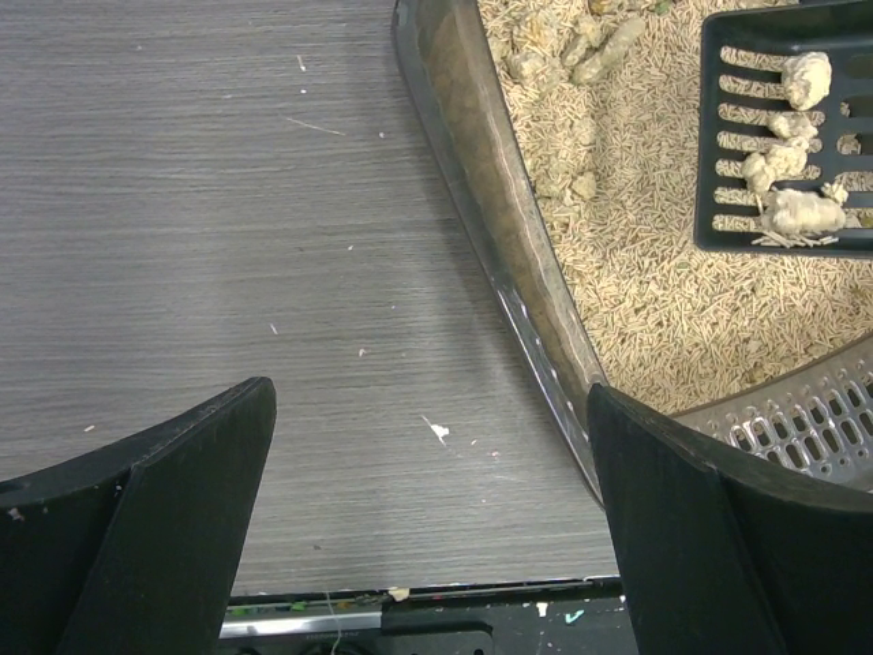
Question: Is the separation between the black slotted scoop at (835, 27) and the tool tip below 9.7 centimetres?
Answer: nope

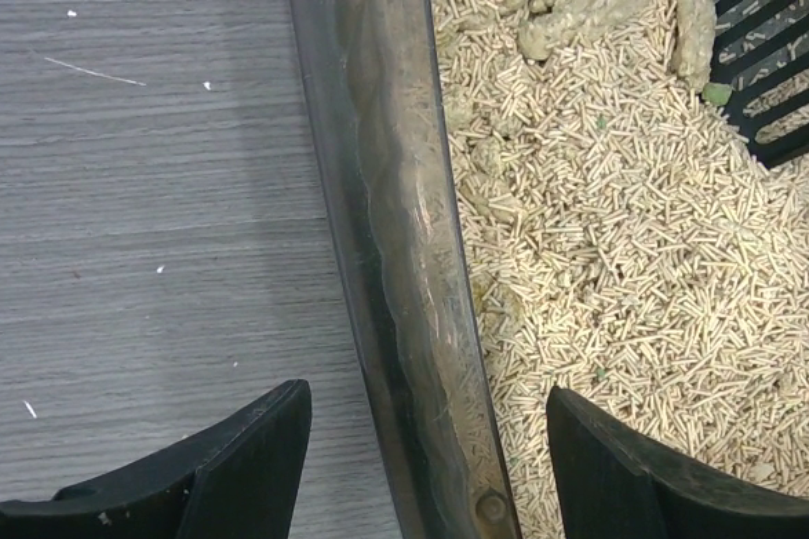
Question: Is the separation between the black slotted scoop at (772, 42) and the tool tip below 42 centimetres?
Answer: yep

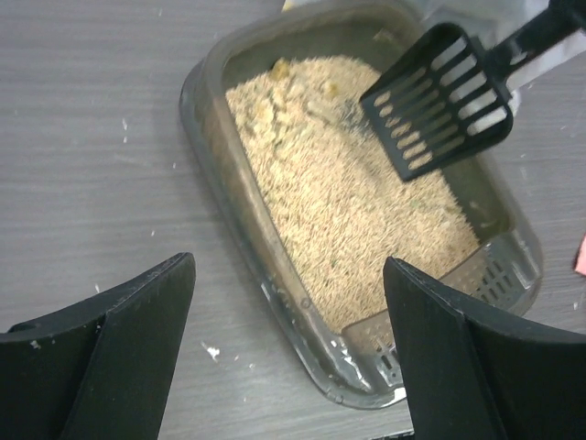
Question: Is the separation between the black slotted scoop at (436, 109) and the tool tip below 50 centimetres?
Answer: yep

